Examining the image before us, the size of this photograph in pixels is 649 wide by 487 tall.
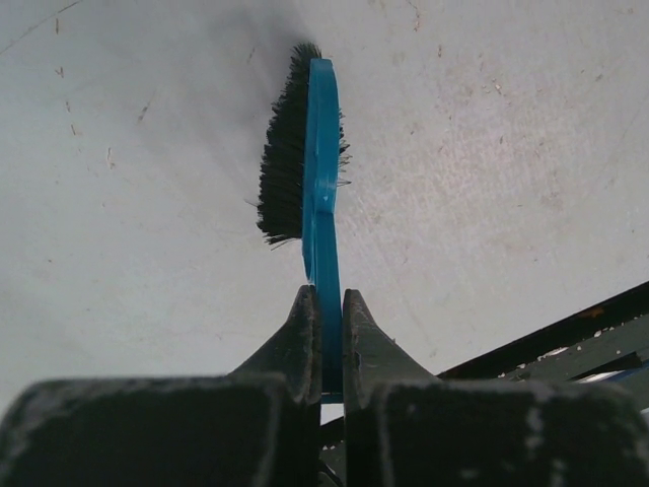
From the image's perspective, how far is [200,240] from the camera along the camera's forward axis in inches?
10.09

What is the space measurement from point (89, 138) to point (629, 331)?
1.291 feet

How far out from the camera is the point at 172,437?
32mm

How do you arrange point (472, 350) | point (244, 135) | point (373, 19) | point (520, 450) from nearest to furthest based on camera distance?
point (520, 450) → point (373, 19) → point (244, 135) → point (472, 350)

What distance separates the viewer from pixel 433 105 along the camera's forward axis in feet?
0.76

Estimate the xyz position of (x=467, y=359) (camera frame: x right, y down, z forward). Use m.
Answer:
(0.111, 0.089, 0.330)

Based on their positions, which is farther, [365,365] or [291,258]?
[291,258]

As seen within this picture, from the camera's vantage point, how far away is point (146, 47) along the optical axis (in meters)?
0.20

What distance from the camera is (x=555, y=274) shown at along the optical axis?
29.7 cm

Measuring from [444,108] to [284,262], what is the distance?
0.13 metres

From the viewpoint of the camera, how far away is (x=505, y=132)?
24.2cm

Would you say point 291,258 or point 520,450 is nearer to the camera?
point 520,450

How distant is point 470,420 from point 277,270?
0.796ft

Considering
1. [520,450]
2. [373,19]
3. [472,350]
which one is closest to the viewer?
[520,450]

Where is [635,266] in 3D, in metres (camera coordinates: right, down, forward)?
(0.224, 0.016, 0.302)

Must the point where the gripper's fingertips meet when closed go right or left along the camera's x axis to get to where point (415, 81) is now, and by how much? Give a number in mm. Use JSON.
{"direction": "right", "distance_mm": 42}

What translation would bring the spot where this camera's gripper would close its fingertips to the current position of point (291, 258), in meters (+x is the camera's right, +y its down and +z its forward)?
(-0.025, -0.009, 0.120)

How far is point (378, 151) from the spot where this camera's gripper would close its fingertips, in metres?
0.12

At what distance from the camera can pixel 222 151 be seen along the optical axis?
0.23 m

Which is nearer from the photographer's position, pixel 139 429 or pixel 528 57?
pixel 139 429

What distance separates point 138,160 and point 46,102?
0.05 m

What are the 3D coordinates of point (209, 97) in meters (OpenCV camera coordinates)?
(-0.057, -0.072, 0.217)

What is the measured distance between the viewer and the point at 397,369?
79 millimetres

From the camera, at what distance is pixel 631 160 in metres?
0.26

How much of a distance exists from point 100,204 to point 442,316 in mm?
227

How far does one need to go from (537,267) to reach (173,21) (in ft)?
0.86

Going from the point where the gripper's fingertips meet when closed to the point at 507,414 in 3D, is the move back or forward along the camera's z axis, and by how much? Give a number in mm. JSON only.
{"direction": "back", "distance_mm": 117}
